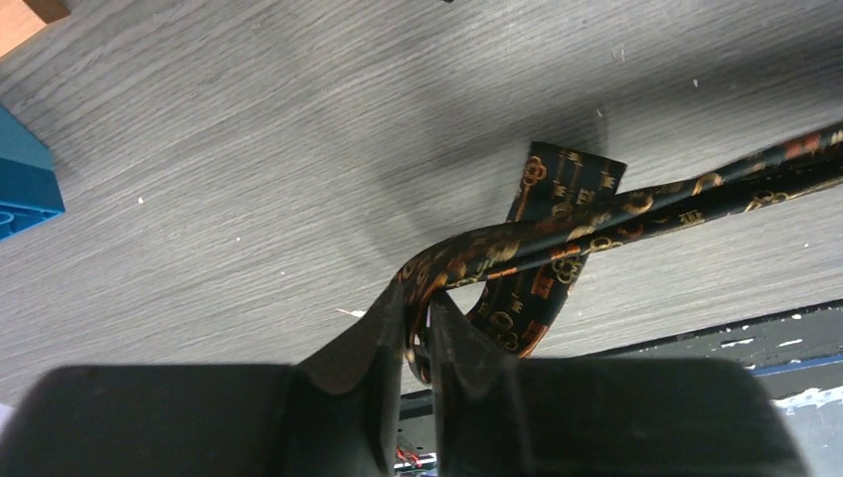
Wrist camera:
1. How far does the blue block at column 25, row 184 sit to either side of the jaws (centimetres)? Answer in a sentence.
The horizontal offset in the image from the tool tip to the blue block at column 25, row 184 is 14.8 centimetres left.
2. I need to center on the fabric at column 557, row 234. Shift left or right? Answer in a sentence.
Relative to my fingers, the fabric at column 557, row 234 is on my right.
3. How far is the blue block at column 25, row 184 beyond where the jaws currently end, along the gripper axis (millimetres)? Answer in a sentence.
The forward distance from the fingertips along the approach axis to the blue block at column 25, row 184 is 39 millimetres.
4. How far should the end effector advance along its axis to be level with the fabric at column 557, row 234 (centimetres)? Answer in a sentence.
To be level with the fabric at column 557, row 234, the gripper must still advance 0.9 centimetres.
